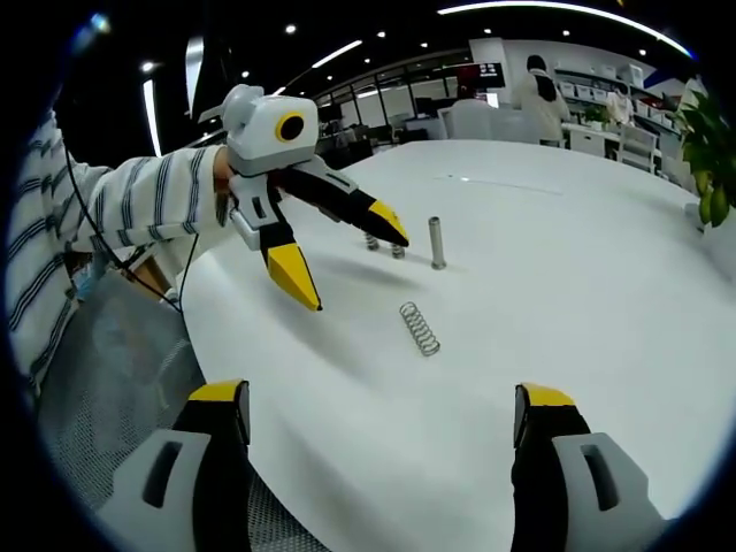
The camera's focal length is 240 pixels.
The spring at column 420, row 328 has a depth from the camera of 20.3 centimetres.
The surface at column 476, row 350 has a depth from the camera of 17.6 centimetres.
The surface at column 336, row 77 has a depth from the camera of 405.2 centimetres.
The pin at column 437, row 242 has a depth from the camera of 24.4 centimetres.
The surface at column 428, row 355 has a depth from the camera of 18.4 centimetres.
